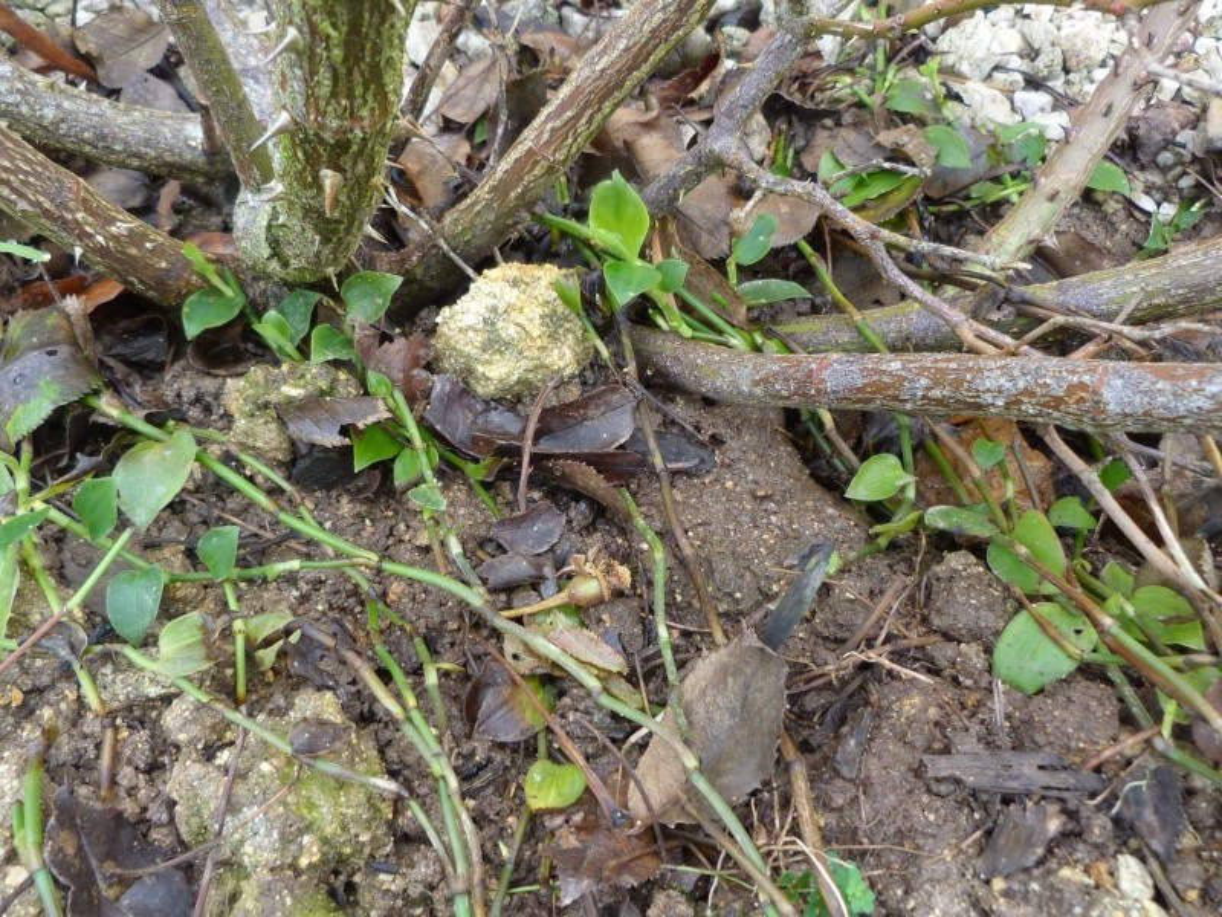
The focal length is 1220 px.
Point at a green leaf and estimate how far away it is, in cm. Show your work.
Location: (1039, 648)
Opposite edges: (995, 674), (1085, 619)
Size in the image = √((1085 - 995)² + (674 - 619)²) = 105 px
True size ≈ 3.4 cm
Distance = focal length × true size / size in the image = 1220 × 3.4 / 105 = 39.5 cm
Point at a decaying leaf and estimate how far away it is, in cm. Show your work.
Location: (718, 729)
Opposite edges: (657, 816), (772, 651)
Size in the image = √((772 - 657)² + (816 - 651)²) = 201 px
True size ≈ 6.2 cm
Distance = focal length × true size / size in the image = 1220 × 6.2 / 201 = 37.6 cm
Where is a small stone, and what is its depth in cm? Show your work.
Location: (510, 333)
Opposite edges: (436, 347), (579, 320)
Size in the image = √((579 - 436)² + (347 - 320)²) = 146 px
True size ≈ 5.3 cm
Distance = focal length × true size / size in the image = 1220 × 5.3 / 146 = 44.3 cm
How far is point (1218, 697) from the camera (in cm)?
36.8
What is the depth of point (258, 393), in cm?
43.3
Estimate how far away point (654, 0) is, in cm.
41.6
